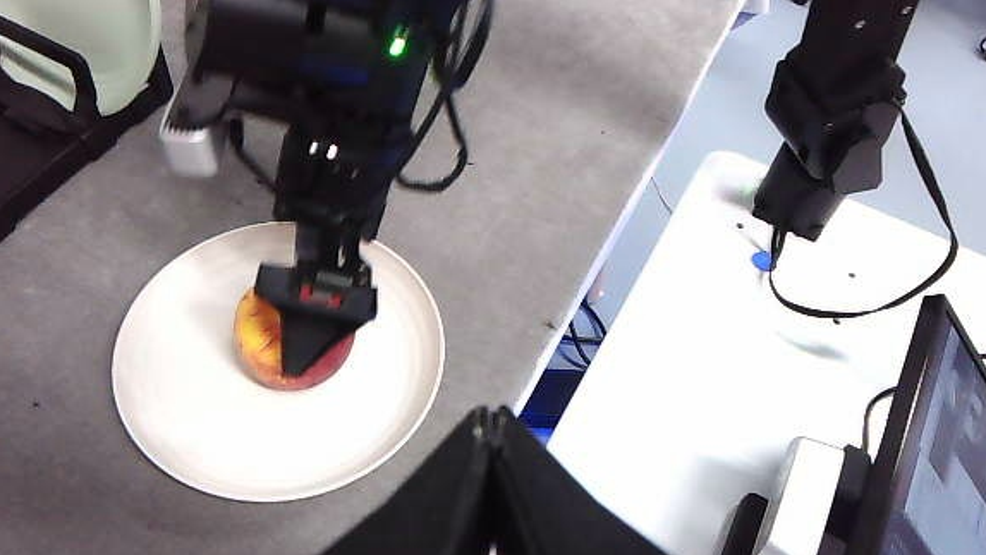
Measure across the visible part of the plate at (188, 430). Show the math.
Physical size: about 20.4 cm
Edge pixels: (118, 331), (433, 398)
Size in pixels = sqrt((433 - 118)^2 + (398 - 331)^2) = 322 px
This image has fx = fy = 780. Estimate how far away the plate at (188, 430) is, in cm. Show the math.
Distance from the camera = focal length * physical size / size in pixels = 780 * 20.4 / 322 = 49.4 cm
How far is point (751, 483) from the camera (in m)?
0.521
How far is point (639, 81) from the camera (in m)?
0.709
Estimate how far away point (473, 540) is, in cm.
10.2
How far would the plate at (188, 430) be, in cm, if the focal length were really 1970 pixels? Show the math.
Distance from the camera = focal length * physical size / size in pixels = 1970 * 20.4 / 322 = 124.8 cm
